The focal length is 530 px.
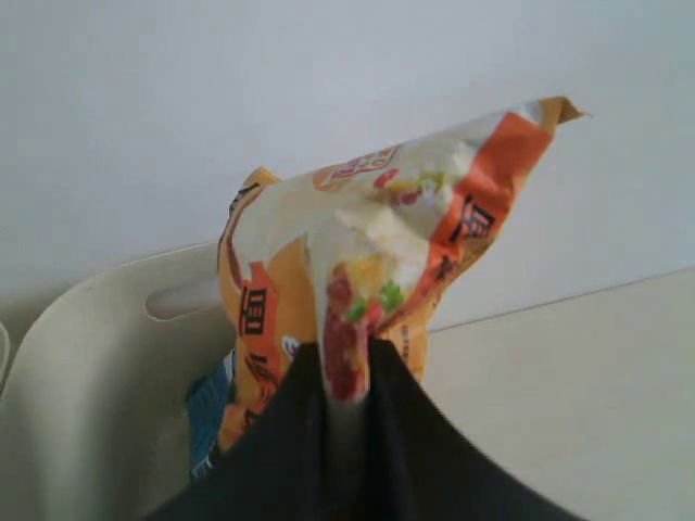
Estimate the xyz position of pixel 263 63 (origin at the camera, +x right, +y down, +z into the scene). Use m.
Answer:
(-0.038, -0.081, 0.248)

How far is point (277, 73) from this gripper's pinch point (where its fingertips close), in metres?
0.174

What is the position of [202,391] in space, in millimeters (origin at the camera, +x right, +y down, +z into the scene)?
(-94, 100, 352)

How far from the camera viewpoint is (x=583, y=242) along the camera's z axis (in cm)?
38.0

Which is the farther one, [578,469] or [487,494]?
[578,469]

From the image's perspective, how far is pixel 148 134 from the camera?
10.25 inches

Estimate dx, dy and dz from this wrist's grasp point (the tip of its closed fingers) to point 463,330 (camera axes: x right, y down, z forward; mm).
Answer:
(91, 39, 292)

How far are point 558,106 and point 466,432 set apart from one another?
0.068 m

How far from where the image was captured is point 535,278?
0.397 m

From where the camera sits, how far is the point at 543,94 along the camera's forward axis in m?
0.289

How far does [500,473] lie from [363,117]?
0.747 ft

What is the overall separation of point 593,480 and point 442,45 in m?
0.266

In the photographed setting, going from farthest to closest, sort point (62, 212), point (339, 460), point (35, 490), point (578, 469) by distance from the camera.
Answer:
1. point (578, 469)
2. point (62, 212)
3. point (35, 490)
4. point (339, 460)

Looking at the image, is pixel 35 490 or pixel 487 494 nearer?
pixel 487 494

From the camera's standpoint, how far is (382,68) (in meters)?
0.261

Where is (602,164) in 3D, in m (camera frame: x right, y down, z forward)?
(0.158, -0.046, 0.333)

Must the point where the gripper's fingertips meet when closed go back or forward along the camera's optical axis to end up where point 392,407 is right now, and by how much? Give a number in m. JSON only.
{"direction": "back", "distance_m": 0.033}

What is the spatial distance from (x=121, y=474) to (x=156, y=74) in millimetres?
242

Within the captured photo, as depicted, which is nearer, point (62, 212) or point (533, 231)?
point (62, 212)

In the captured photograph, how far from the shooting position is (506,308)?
16.39 inches

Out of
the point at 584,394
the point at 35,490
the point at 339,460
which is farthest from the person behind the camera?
the point at 584,394

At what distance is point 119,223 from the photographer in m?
0.293

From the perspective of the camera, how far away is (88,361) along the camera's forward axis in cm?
30.7

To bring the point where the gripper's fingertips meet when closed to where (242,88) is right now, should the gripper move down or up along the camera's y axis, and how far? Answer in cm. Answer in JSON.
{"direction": "up", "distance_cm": 10.3}

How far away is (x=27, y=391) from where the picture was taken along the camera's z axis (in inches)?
10.45

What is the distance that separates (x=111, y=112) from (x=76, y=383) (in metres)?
0.152

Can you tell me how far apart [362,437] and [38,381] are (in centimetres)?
24.2
